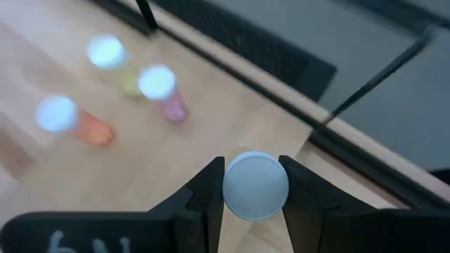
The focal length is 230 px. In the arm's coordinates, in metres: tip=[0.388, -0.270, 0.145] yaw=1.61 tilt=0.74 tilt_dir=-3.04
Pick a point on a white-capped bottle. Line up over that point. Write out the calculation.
White-capped bottle: pixel (255, 186)
Where the gripper would land: (251, 165)
Offset right in the picture ≈ 0.001 m
Offset up in the picture ≈ -0.012 m
Picture right, in the arm's axes = (cos(yaw), sin(yaw)) = (cos(1.61), sin(1.61)) = (-0.039, 0.999)
Picture up, in the arm's axes = (-sin(yaw), cos(yaw)) = (-0.999, -0.039)
Move = offset right × picture right + offset up × picture up = 0.001 × (-0.039, 0.999) + (-0.012) × (-0.999, -0.039) = (0.012, 0.001) m
Goal = tip + move = (0.388, -0.270) + (0.012, 0.001) = (0.400, -0.269) m
Distance to move = √(0.012² + 0.001²) = 0.012 m
Already lined up (within 0.02 m)? 0.012 < 0.02, so yes
